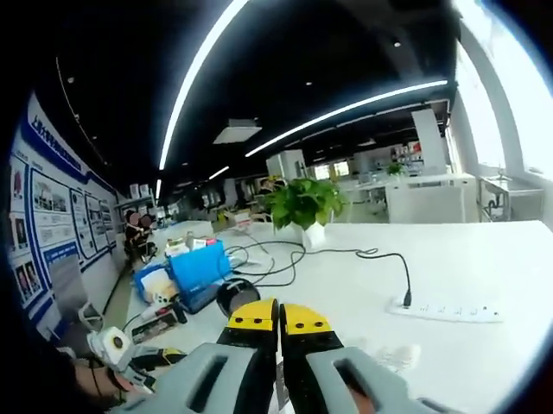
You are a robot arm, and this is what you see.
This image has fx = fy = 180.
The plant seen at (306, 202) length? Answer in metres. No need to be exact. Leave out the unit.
0.30
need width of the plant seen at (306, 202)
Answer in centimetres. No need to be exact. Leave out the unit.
19
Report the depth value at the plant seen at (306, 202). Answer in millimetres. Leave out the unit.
723
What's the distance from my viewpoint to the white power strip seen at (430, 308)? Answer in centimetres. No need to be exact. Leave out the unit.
25
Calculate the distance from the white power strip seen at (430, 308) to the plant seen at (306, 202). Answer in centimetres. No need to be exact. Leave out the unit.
57
